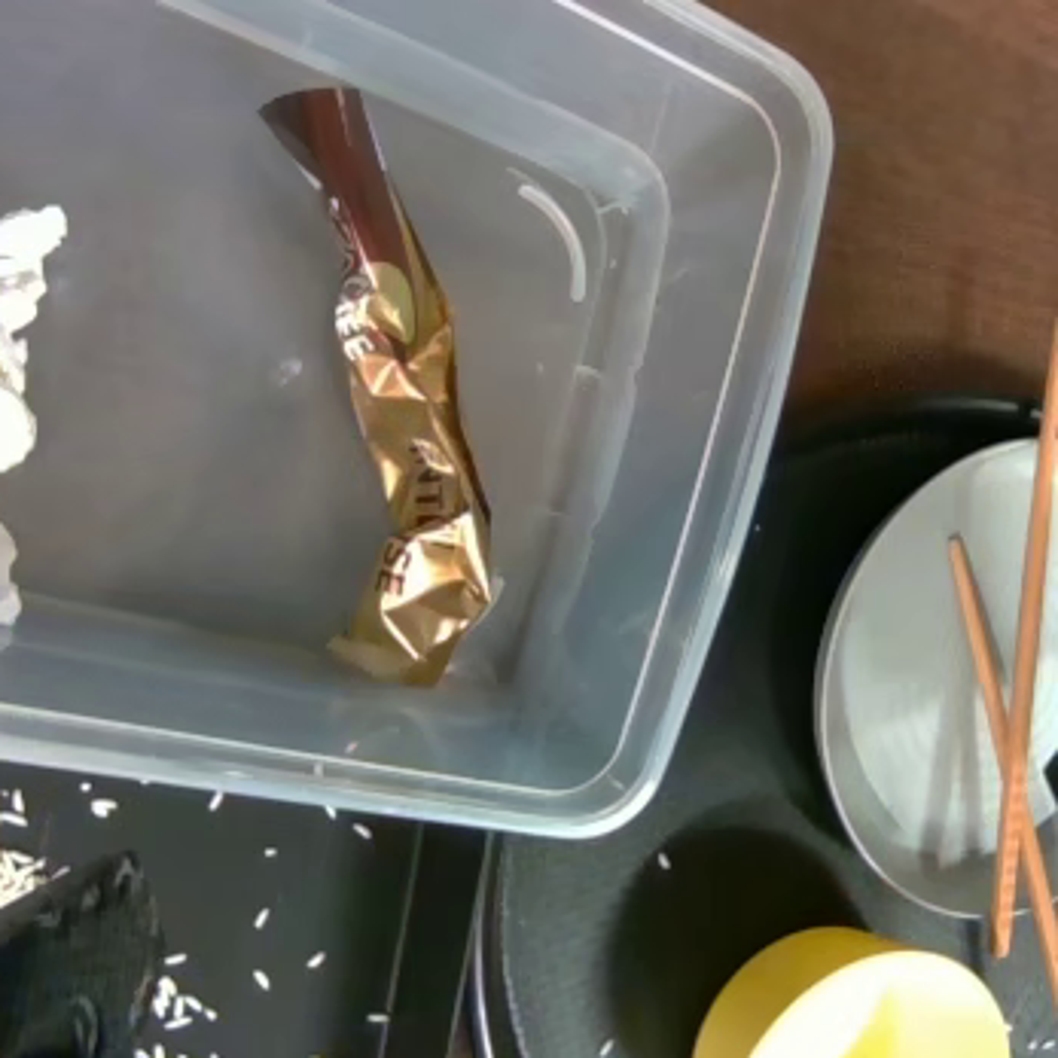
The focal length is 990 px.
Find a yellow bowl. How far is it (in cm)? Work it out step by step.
Pixel: (849, 1016)
Opposite edges: (708, 1012), (998, 1012)
Size in pixels = 998 - 708 = 290 px
Physical size ≈ 10.4 cm
Distance from the camera = focal length · physical size / size in pixels = 990 · 10.4 / 290 = 35.5 cm
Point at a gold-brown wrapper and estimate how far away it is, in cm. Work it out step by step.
Pixel: (431, 596)
Opposite edges: (346, 89), (423, 685)
Size in pixels = √((423 - 346)² + (685 - 89)²) = 601 px
Physical size ≈ 15.7 cm
Distance from the camera = focal length · physical size / size in pixels = 990 · 15.7 / 601 = 25.9 cm
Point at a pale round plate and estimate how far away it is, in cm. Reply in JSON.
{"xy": [897, 714], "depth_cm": 37.8}
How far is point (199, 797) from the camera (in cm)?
28.7
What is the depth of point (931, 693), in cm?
38.4
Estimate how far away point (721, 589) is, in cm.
23.0
